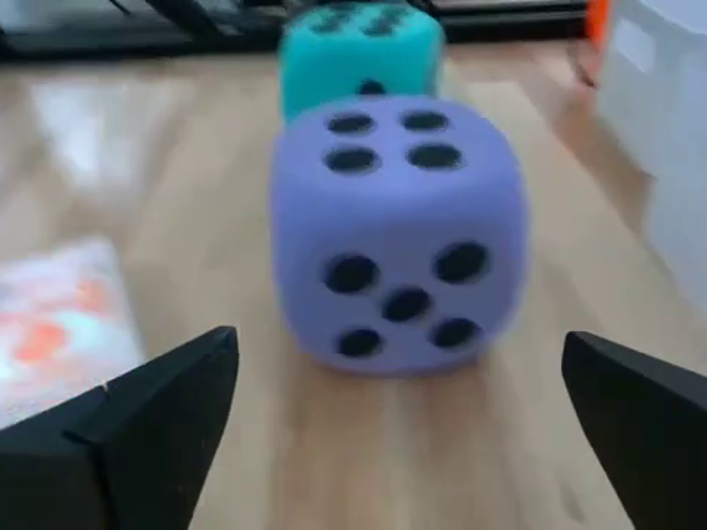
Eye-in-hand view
The camera is separated from the spot at column 607, row 131 by 32.2 cm.
The distance of the spot at column 231, row 234 from the spot at column 452, row 193 is about 15.2 cm.
From the lens, the spot at column 475, row 508 is about 14.4 cm away.
The z-distance from the camera to the spot at column 81, row 426 is 6.2 cm.
The spot at column 231, row 234 appears at a camera distance of 25.7 cm.
Between the spot at column 298, row 131 and the spot at column 475, row 508, the distance is 13.6 cm.
The camera depth at the spot at column 452, row 193 is 13.8 cm.
The distance between the camera and the spot at column 662, row 374 comes out to 8.1 cm.
